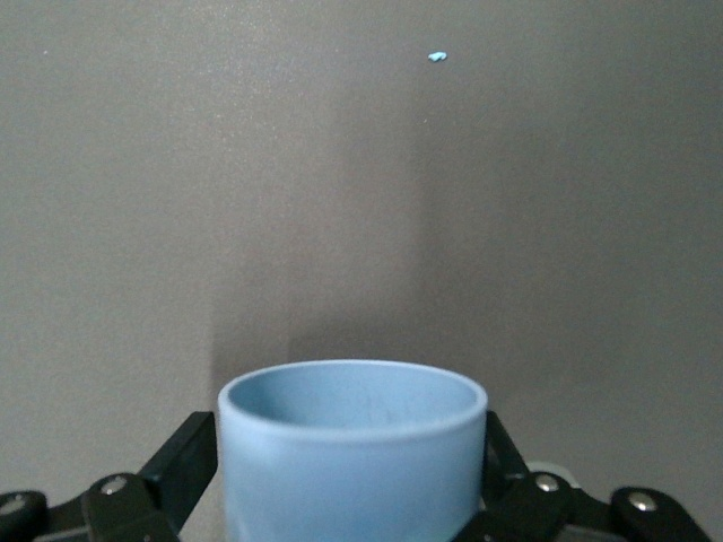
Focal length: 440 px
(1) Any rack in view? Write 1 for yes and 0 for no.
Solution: 0
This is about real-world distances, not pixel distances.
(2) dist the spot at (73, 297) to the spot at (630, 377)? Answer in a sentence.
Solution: A string stretched from the spot at (73, 297) to the spot at (630, 377) would measure 22.1 cm.
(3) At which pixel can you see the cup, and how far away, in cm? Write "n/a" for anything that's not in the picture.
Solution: (353, 453), 10.5 cm
